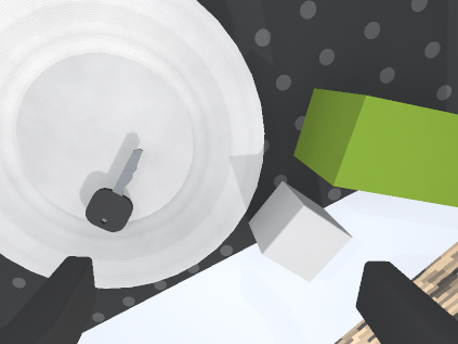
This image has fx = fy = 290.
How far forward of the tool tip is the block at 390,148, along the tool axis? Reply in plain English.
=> The block at 390,148 is 0.050m ahead.
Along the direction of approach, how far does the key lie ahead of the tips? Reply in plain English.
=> 0.087m in the pointing direction.
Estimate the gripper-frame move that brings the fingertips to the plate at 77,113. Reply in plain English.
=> Head 0.080m to the left, 0.045m up and 0.090m forward.
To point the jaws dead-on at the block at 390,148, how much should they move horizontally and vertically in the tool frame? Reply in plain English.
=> Approximately 0.078m to the right and 0.034m up.
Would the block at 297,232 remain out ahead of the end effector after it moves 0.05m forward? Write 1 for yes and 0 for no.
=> 1
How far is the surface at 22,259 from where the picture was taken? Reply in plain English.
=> I'd say 0.181m.
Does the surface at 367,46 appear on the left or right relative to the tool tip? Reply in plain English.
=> Hmm, right.
